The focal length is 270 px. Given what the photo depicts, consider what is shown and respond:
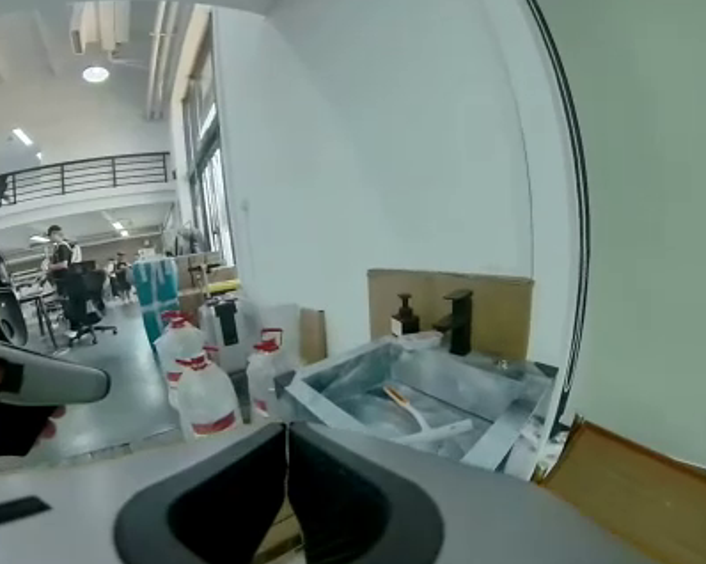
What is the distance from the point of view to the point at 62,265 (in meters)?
2.012

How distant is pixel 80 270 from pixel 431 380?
11.590 feet

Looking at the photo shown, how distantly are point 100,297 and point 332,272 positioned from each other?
2958 mm

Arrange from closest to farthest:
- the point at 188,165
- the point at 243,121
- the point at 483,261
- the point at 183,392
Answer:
the point at 483,261 → the point at 183,392 → the point at 243,121 → the point at 188,165

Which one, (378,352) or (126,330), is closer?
(378,352)

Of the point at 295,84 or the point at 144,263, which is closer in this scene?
the point at 295,84

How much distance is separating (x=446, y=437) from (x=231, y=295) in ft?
6.695

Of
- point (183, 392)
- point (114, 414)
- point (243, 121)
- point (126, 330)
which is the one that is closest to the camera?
point (183, 392)

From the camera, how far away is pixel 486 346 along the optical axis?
0.735 meters

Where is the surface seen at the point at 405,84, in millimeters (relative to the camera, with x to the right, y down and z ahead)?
(200, -662, 810)

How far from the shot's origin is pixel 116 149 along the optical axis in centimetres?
406.9

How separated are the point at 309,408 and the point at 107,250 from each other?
661.7 centimetres

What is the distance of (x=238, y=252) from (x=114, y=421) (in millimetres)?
1651

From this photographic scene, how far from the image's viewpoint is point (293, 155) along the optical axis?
4.465ft

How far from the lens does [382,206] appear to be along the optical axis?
99.0cm

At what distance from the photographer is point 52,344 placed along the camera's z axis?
6.706 feet

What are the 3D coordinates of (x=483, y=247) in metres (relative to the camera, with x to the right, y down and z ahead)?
(0.367, -0.098, 0.744)

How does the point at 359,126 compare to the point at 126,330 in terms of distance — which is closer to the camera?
the point at 359,126

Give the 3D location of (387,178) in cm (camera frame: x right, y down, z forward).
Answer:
(13.1, -37.1, 94.8)

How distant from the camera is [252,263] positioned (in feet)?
6.665

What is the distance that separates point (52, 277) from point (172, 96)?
14.280ft

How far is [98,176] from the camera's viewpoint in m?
3.914

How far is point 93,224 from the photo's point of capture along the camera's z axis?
13.428 feet
